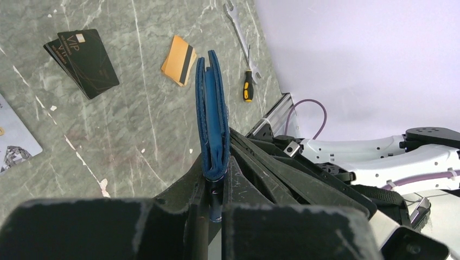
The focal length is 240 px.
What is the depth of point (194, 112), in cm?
49.4
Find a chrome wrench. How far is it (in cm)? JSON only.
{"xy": [253, 67], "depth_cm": 65.8}
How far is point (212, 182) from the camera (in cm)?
11.2
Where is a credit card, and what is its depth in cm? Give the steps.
Pixel: (90, 62)
Opposite edges: (71, 67), (106, 52)
Apparent size = sqrt((106 - 71)**2 + (67 - 52)**2) = 38 px
Real size ~ 5.3 cm
Distance from the camera = focal length * real size / apparent size = 240 * 5.3 / 38 = 33.5 cm
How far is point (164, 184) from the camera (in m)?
0.43
